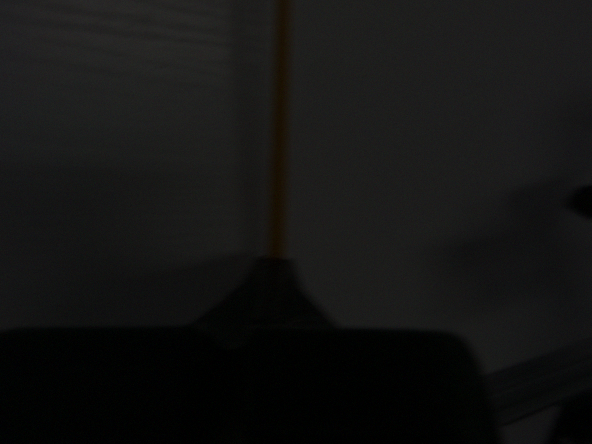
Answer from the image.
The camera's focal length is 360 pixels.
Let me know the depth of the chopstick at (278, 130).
about 14.7 centimeters
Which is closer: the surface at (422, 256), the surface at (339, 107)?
the surface at (339, 107)
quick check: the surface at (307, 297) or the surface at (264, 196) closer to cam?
the surface at (307, 297)
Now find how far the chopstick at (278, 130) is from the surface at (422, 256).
about 12.4 centimeters
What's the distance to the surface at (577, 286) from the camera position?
about 31.9 centimeters
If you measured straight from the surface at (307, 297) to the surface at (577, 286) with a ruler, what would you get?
about 33.5 centimeters
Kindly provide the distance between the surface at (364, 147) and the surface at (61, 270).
about 14.0 centimeters
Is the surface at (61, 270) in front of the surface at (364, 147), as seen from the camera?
yes
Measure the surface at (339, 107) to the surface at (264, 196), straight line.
about 5.4 centimeters
